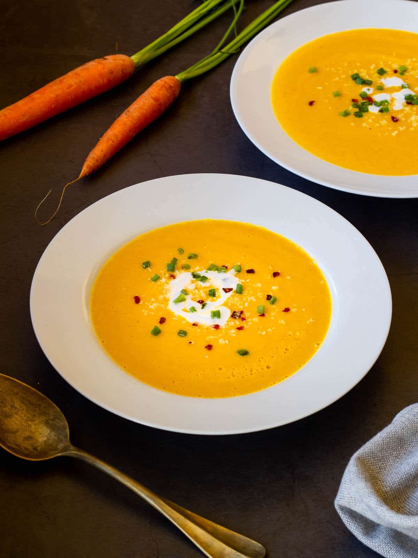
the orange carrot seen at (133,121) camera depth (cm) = 65.8
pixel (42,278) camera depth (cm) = 52.8
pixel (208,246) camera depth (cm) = 57.0
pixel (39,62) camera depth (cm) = 72.6
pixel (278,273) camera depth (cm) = 55.2
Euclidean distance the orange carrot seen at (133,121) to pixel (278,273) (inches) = 7.0
